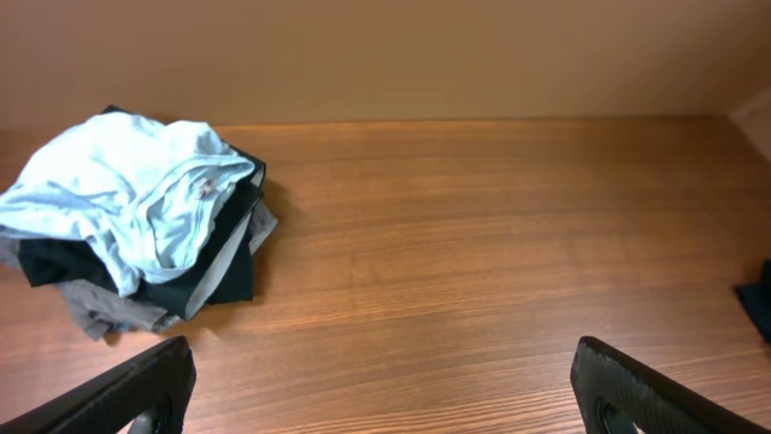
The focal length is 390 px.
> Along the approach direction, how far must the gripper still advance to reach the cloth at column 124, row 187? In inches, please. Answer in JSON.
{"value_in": 12.7}
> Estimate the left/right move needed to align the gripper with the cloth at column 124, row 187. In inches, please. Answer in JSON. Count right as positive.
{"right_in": -11.2}
